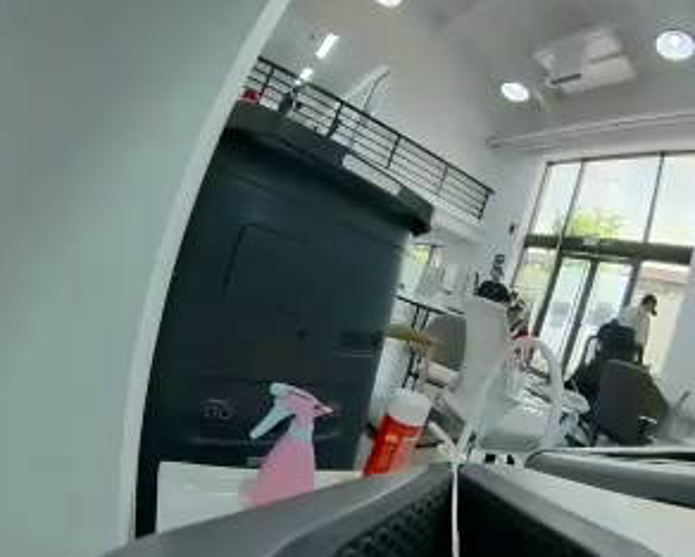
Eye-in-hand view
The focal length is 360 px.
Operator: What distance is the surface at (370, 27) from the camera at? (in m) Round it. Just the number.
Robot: 5.2
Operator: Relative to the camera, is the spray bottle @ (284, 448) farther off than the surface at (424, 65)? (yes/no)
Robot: no
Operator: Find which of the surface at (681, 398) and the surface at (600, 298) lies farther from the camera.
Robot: surface at (600, 298)
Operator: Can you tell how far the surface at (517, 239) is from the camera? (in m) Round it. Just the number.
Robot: 5.9
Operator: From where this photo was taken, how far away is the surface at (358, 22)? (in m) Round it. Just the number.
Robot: 5.1
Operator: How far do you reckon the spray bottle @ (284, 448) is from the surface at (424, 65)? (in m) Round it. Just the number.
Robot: 6.6
